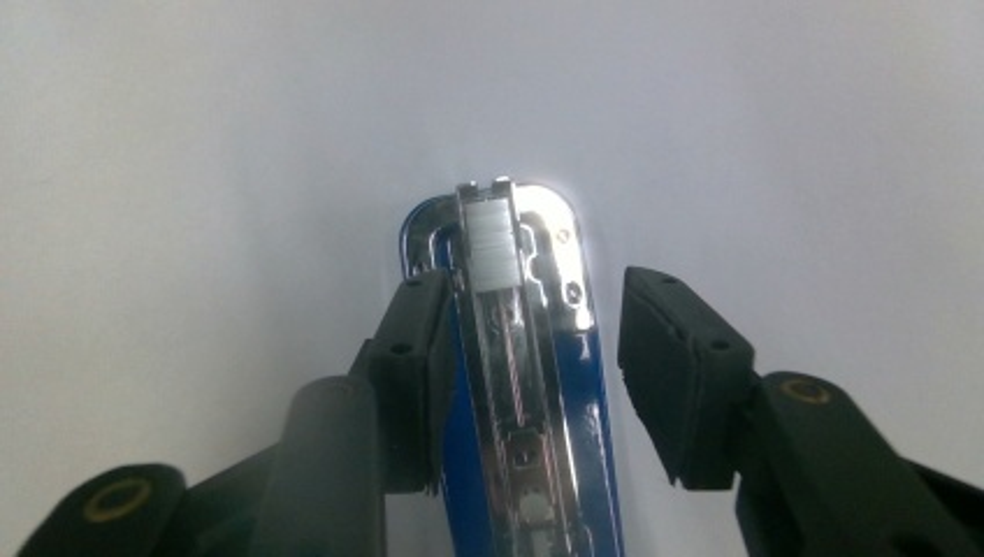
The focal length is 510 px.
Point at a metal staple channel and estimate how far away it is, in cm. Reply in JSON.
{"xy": [493, 249], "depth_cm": 13.4}
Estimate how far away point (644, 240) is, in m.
0.17
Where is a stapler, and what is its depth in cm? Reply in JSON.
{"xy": [523, 381], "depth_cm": 13.3}
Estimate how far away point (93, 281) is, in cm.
16.8
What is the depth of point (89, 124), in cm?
17.5
